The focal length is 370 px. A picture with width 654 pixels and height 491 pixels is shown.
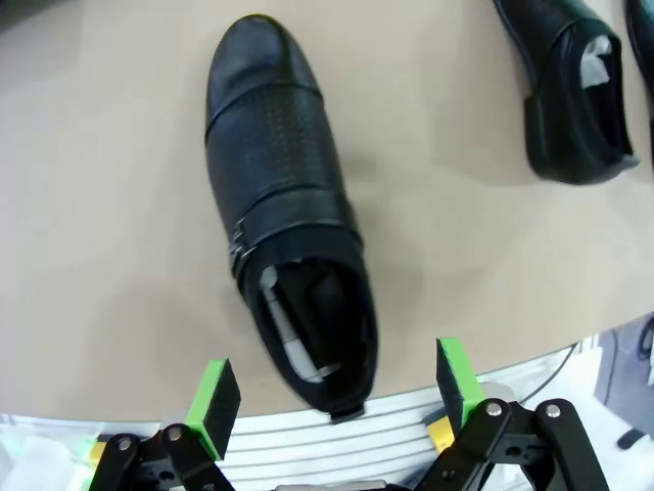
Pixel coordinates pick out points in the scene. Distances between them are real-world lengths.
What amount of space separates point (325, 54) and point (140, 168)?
0.165 m

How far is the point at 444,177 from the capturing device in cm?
28.8

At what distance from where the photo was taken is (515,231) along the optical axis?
0.306 metres

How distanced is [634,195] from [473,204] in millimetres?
235

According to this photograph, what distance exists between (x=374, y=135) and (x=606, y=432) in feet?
1.543

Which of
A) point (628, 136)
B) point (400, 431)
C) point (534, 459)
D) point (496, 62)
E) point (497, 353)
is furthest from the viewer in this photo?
point (400, 431)

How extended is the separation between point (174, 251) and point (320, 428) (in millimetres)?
328

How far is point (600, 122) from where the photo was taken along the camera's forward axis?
0.229m

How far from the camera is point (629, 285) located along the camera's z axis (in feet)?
1.136

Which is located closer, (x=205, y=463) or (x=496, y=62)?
(x=205, y=463)

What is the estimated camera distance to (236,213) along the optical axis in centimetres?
21.0

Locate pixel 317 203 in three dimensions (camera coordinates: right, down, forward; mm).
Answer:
(-7, -26, 195)

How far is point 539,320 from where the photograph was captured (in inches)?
12.92

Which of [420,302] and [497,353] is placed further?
[497,353]

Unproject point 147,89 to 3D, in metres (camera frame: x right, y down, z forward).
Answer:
(-0.140, -0.124, 0.243)

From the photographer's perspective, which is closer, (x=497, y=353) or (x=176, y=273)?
(x=176, y=273)

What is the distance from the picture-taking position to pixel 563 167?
0.251 m

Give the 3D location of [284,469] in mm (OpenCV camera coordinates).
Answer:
(-66, 314, 472)

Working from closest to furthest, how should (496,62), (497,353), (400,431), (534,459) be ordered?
1. (534,459)
2. (496,62)
3. (497,353)
4. (400,431)

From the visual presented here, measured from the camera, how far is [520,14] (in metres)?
0.238

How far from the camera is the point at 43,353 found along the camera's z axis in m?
0.264

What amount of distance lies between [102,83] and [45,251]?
14.7 centimetres

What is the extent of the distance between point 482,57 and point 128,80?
29.4 centimetres
